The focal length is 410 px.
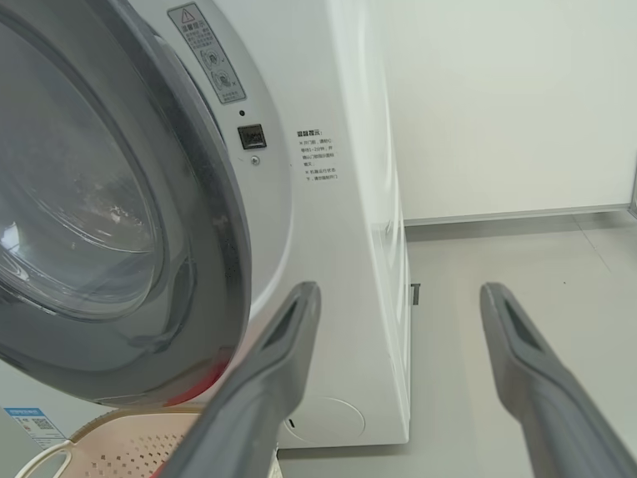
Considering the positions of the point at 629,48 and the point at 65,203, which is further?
the point at 629,48

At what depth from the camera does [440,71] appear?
790 mm

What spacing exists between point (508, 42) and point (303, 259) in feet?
2.085

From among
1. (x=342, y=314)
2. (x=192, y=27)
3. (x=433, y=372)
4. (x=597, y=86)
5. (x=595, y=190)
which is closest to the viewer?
(x=192, y=27)

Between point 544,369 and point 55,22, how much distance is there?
12.00 inches

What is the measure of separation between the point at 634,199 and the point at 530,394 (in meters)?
1.020

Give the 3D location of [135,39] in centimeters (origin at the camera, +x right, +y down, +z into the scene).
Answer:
(-9.6, -10.6, 23.6)

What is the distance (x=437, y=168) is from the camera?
0.896 m

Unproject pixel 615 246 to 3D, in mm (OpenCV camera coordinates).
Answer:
(658, 15, 824)

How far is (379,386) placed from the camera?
46.0 cm

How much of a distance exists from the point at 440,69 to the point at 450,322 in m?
0.490

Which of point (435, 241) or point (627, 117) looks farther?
point (435, 241)

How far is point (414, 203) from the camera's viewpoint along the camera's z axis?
0.953m

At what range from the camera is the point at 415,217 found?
38.26 inches

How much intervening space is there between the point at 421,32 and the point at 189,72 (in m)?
0.572

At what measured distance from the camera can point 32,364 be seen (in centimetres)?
45.6

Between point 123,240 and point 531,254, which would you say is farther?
point 531,254

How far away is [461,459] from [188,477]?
541 mm

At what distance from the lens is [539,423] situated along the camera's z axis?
0.062 metres

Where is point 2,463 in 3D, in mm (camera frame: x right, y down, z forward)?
(-491, 350, 682)

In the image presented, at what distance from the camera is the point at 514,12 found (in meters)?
0.707

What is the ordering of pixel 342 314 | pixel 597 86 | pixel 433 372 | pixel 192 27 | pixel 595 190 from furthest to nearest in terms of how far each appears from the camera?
pixel 595 190, pixel 597 86, pixel 433 372, pixel 342 314, pixel 192 27

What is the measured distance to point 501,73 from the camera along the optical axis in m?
0.766
